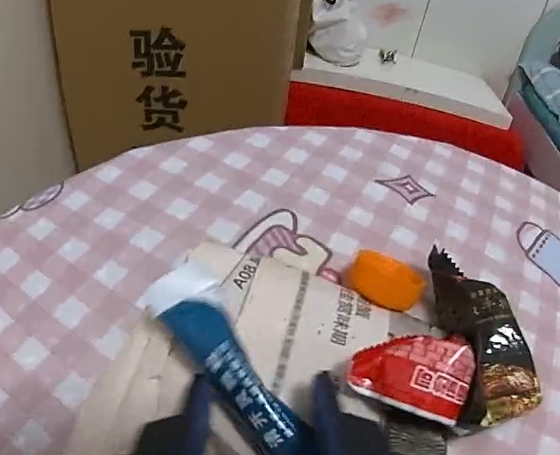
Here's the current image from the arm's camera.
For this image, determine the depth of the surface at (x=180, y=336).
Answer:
12.8 centimeters.
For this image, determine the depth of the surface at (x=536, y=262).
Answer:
20.6 centimeters.
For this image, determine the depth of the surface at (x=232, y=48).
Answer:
70.0 centimeters.
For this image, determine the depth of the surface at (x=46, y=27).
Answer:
66.8 centimeters.
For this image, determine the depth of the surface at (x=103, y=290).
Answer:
16.0 centimeters.
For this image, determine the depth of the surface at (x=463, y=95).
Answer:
117.2 centimeters.
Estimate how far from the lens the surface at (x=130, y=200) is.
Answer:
19.9 centimeters.
